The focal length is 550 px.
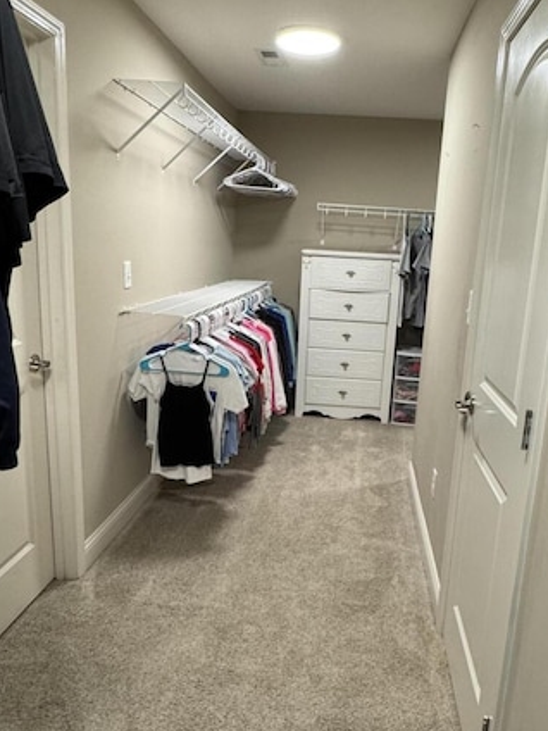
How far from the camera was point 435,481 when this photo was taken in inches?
98.4

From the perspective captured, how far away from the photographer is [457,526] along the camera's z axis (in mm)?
1895

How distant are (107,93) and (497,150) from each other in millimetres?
1641

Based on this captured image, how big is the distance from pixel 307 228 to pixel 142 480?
2.76 m

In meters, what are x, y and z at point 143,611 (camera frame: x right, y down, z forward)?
(-0.51, 0.98, 2.25)

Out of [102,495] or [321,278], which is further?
[321,278]

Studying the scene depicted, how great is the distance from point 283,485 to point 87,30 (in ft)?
8.17

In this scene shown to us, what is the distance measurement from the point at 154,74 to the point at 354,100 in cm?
174

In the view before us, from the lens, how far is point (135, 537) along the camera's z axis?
9.30 ft

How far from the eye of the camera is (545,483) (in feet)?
3.60

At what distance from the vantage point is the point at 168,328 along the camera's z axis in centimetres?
339

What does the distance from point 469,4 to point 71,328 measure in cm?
213

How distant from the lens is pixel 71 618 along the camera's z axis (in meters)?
2.21

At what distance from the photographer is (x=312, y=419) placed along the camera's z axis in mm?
4699

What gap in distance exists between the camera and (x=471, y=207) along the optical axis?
2124mm

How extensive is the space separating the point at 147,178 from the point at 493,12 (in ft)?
5.82

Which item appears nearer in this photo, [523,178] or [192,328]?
[523,178]

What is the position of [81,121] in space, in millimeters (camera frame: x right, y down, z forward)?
(-735, -950, 2263)

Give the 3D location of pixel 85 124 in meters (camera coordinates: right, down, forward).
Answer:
(-0.73, -0.95, 2.29)

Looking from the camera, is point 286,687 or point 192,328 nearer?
point 286,687

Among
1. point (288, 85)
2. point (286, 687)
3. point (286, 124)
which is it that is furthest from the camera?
point (286, 124)

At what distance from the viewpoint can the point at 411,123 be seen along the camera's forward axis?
15.0ft

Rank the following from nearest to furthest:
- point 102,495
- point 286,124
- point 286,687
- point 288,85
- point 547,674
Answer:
point 547,674 → point 286,687 → point 102,495 → point 288,85 → point 286,124
